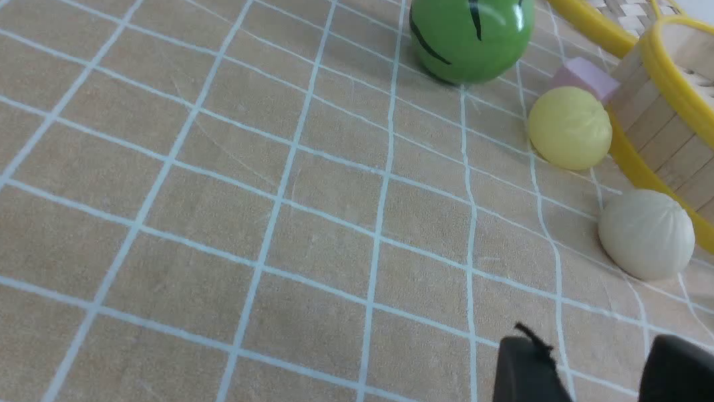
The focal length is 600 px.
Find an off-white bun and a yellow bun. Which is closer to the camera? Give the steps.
Off-white bun: pixel (646, 233), depth ≈ 32.2 cm
Yellow bun: pixel (570, 128), depth ≈ 36.0 cm
Depths: 32.2 < 36.0
Closer to the camera: off-white bun
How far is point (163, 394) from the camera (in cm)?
18.8
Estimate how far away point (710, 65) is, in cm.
49.3
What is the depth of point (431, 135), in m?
0.339
